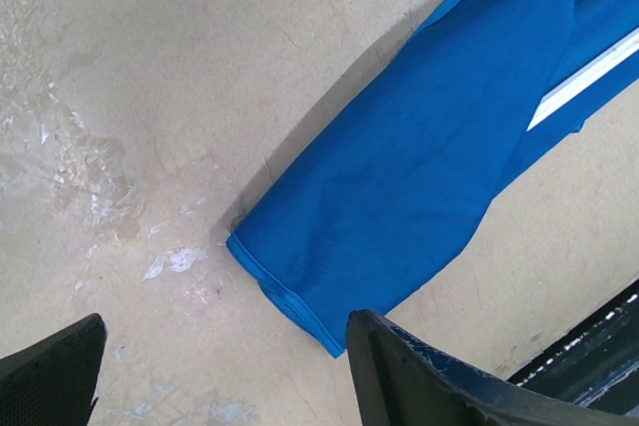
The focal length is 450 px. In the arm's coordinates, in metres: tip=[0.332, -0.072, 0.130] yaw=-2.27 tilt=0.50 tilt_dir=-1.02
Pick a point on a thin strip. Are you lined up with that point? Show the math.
Thin strip: pixel (596, 70)
Where the gripper would land: (206, 215)
Gap right in the picture ≈ 0.206 m
Gap up in the picture ≈ 0.080 m
Picture right, in the arm's axes = (cos(yaw), sin(yaw)) = (cos(-2.27), sin(-2.27)) = (-0.644, -0.765)
Picture up, in the arm's axes = (-sin(yaw), cos(yaw)) = (0.765, -0.644)
Move = gap right × picture right + gap up × picture up = 0.206 × (-0.644, -0.765) + 0.080 × (0.765, -0.644) = (-0.071, -0.209) m
New position = tip + move = (0.332, -0.072) + (-0.071, -0.209) = (0.261, -0.281) m
Distance to move = √((-0.071)² + (-0.209)²) = 0.221 m
Lined up (within 0.02 m)? 0.221 ≥ 0.02, so no
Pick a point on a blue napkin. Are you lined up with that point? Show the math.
Blue napkin: pixel (369, 213)
Where the gripper would land: (206, 215)
Gap right in the picture ≈ 0.089 m
Gap up in the picture ≈ 0.003 m
Picture right, in the arm's axes = (cos(yaw), sin(yaw)) = (cos(-2.27), sin(-2.27)) = (-0.644, -0.765)
Picture up, in the arm's axes = (-sin(yaw), cos(yaw)) = (0.765, -0.644)
Move = gap right × picture right + gap up × picture up = 0.089 × (-0.644, -0.765) + 0.003 × (0.765, -0.644) = (-0.055, -0.070) m
New position = tip + move = (0.332, -0.072) + (-0.055, -0.070) = (0.277, -0.142) m
Distance to move = √((-0.055)² + (-0.070)²) = 0.089 m
Lined up (within 0.02 m)? 0.089 ≥ 0.02, so no
